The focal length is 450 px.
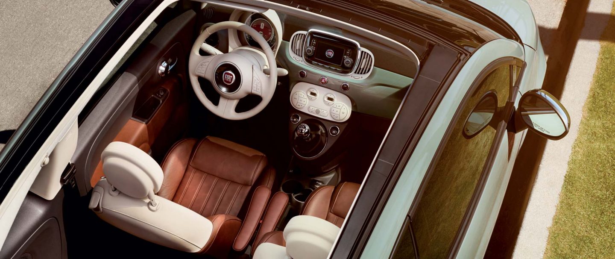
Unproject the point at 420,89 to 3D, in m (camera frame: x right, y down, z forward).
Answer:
(0.41, -0.15, 1.66)

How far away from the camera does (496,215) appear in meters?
2.34

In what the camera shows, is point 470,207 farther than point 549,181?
No

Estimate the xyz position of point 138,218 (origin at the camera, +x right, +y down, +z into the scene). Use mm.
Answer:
(-693, 363, 1858)

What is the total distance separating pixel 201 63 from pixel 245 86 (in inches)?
11.8

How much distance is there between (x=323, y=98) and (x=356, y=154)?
504mm

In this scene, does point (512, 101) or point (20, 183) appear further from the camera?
point (512, 101)

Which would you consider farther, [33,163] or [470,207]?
[470,207]

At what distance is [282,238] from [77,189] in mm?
990

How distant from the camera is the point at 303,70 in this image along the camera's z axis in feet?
9.00

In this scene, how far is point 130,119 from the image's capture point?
8.13 feet

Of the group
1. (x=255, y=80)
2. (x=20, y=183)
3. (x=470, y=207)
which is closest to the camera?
(x=20, y=183)

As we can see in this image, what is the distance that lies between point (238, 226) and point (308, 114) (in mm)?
868

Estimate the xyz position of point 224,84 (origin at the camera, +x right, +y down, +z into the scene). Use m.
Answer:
(-0.47, -0.26, 2.58)

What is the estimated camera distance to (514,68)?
7.29ft

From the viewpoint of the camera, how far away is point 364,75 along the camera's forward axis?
103 inches

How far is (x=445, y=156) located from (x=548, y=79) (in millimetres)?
2300

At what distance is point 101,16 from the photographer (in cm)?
388

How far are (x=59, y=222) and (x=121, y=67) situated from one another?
0.85 metres

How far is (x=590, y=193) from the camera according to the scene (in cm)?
299

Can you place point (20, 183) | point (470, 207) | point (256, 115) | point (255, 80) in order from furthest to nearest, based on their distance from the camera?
point (256, 115) > point (255, 80) > point (470, 207) > point (20, 183)

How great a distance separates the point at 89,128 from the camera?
7.23 ft

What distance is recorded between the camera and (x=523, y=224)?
2.84 metres
